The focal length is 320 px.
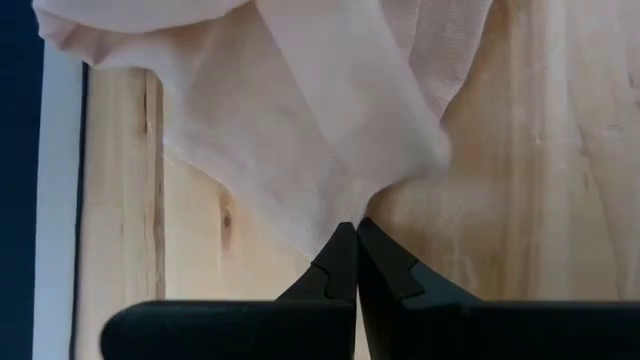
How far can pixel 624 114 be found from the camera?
74 millimetres

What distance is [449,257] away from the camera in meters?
0.095

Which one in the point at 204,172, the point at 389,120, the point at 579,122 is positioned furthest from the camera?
the point at 204,172

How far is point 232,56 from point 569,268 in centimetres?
13.9

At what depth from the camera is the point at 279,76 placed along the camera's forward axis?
0.127m

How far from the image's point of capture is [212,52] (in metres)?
0.146

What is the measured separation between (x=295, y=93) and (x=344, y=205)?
0.153 ft

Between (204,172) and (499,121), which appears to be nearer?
(499,121)

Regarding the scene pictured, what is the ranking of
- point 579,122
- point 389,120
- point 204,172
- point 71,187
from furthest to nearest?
point 71,187 > point 204,172 > point 389,120 > point 579,122

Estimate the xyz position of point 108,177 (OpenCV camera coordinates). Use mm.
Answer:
(-135, -4, 203)

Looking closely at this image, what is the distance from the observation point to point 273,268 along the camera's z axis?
0.425 feet

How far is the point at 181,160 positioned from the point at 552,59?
0.153m

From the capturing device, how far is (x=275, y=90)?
0.127 m

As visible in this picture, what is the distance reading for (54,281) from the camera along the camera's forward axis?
0.717ft

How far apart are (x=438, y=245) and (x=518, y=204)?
0.96 inches

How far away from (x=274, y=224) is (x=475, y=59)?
3.48 inches

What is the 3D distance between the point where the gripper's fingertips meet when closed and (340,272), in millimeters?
41

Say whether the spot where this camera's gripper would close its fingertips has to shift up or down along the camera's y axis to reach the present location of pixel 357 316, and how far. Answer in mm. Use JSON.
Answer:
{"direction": "down", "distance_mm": 25}

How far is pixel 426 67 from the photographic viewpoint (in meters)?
0.096

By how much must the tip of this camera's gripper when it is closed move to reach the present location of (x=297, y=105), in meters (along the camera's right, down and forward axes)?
(-0.020, -0.048, 0.012)

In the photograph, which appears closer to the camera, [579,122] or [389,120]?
[579,122]

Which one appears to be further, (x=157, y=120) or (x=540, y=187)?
(x=157, y=120)

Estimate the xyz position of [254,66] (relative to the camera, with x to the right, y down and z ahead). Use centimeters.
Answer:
(-2.8, -4.8, 13.3)

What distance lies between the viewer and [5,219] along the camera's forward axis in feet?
0.621

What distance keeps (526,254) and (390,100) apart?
0.058m

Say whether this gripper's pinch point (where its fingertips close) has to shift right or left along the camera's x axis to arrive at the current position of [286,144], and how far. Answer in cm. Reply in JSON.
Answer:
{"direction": "left", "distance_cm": 2.4}

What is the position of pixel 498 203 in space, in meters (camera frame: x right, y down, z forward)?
(0.048, 0.005, 0.088)
